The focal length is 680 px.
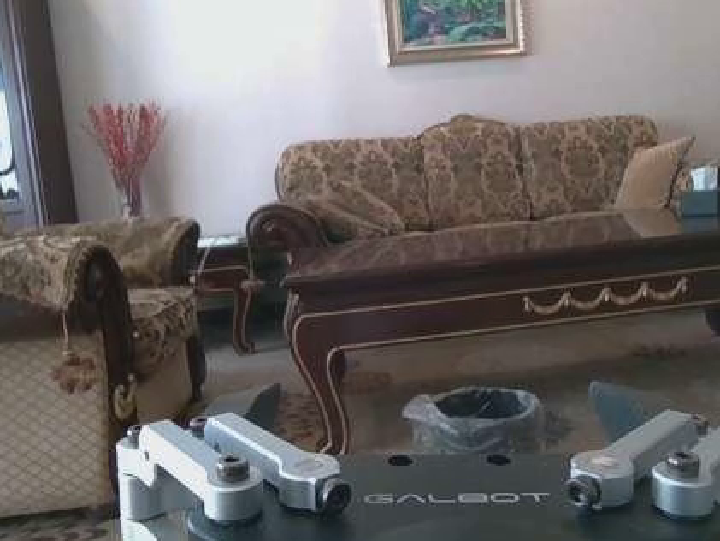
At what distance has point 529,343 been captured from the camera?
2.74 m

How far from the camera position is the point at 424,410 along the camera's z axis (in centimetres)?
133.8

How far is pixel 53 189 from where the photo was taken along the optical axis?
351.1cm

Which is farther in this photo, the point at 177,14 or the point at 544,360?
the point at 177,14

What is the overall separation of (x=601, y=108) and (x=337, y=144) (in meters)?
1.55

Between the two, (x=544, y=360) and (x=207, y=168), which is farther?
(x=207, y=168)

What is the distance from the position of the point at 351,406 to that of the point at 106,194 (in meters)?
2.23

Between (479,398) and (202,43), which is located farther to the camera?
(202,43)

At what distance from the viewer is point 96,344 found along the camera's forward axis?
1.58 metres

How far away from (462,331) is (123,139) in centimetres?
250.4

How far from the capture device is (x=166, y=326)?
6.205 ft

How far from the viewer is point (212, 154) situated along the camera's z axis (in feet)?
12.36

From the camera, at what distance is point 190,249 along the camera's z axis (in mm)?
2464

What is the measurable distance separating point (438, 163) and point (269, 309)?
4.049 feet

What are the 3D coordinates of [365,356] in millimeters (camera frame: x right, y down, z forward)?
(24, 350, 2759)

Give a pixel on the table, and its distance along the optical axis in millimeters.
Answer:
(585, 271), 1750 millimeters

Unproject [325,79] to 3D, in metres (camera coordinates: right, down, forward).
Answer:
(-0.188, -1.065, 3.739)

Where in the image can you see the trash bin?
(478,418)

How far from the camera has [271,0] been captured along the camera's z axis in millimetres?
3677
